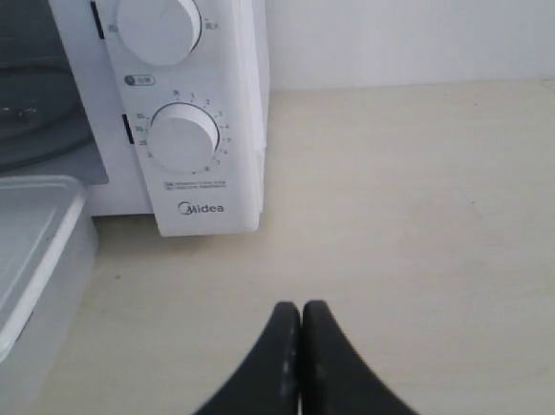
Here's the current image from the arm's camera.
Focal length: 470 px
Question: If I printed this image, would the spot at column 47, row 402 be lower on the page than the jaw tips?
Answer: Yes.

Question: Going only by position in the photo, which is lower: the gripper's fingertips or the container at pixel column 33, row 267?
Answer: The gripper's fingertips.

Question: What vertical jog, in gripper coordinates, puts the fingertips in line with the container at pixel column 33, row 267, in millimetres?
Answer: 65 millimeters down.

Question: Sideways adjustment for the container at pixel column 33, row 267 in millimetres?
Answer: 164 millimeters left.

